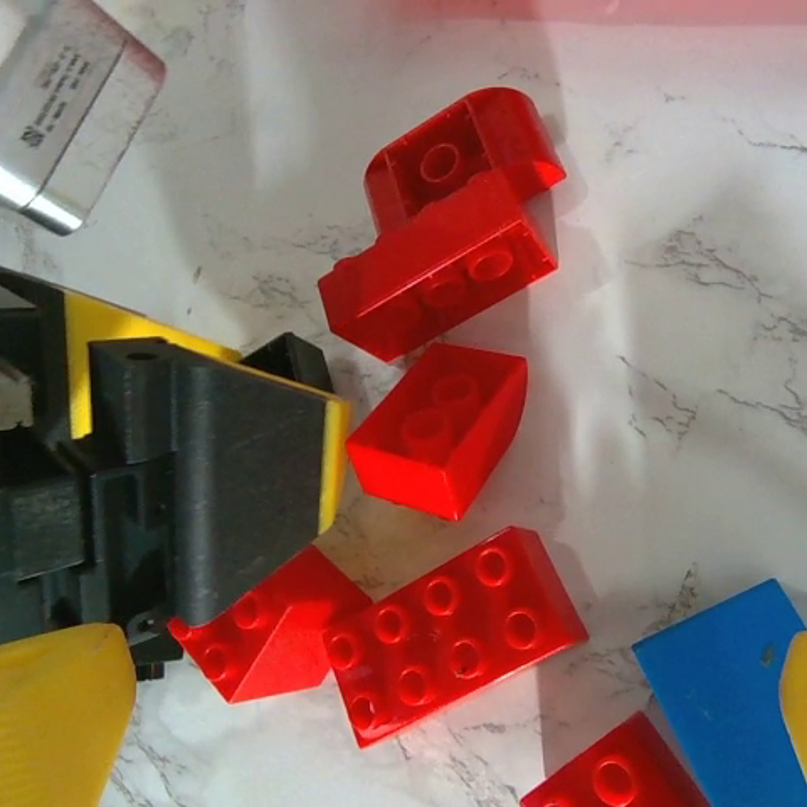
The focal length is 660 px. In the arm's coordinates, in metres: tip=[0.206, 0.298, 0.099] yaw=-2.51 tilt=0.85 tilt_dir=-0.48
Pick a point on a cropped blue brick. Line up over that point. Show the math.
Cropped blue brick: at (723, 690)
Going straight down, the gripper lands at: (610, 645)
Error right in the picture: about 0.029 m
Error up in the picture: about -0.006 m
Picture right, in the arm's axes = (cos(yaw), sin(yaw)) = (cos(-2.51), sin(-2.51)) = (-0.807, -0.590)
Picture up, in the arm's axes = (-sin(yaw), cos(yaw)) = (0.590, -0.807)
Move = error right * picture right + error up * picture up = 0.029 * (-0.807, -0.590) + (-0.006) * (0.590, -0.807) = (-0.027, -0.012) m
Target = tip + move = (0.206, 0.298) + (-0.027, -0.012) = (0.179, 0.286) m
Distance to move = sqrt((-0.027)^2 + (-0.012)^2) = 0.030 m
Lined up to begin with (within 0.02 m)? 0.030 >= 0.02, so no
